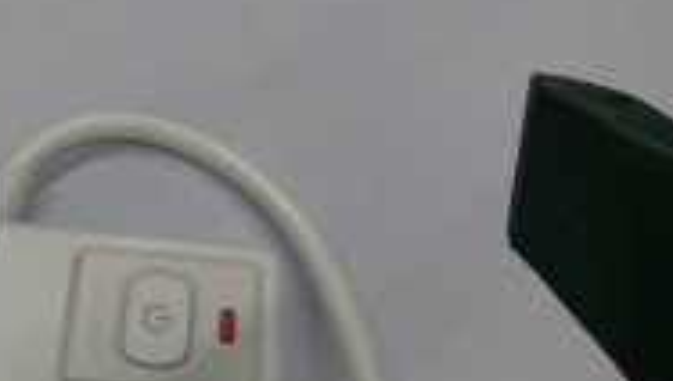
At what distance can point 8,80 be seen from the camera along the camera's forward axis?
0.197 meters

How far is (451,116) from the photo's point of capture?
0.220 meters

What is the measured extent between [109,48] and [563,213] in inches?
5.68

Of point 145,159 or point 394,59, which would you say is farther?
point 394,59

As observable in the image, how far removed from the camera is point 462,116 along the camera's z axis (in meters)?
0.221

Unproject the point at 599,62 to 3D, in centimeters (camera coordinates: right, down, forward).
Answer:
(7.5, -3.8, 24.0)

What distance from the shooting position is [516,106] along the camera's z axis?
0.743 feet

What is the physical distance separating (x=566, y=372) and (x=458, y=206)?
0.045m

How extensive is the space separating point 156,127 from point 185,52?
0.100 ft

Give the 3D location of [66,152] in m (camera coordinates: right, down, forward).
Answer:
(-0.068, -0.009, 0.190)

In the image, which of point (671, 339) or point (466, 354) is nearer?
point (671, 339)

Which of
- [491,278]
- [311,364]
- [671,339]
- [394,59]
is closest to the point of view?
[671,339]

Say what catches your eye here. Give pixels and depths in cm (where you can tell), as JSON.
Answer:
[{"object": "power button", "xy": [152, 318], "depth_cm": 15.1}, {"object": "cable", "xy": [307, 235]}, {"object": "small red light", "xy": [228, 325], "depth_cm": 15.4}]

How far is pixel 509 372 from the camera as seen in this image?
0.192 meters

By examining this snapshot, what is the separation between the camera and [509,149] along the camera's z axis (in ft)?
0.721

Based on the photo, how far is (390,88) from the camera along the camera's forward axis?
0.221m

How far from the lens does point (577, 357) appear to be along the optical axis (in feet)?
0.650

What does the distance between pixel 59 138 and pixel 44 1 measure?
0.169 ft
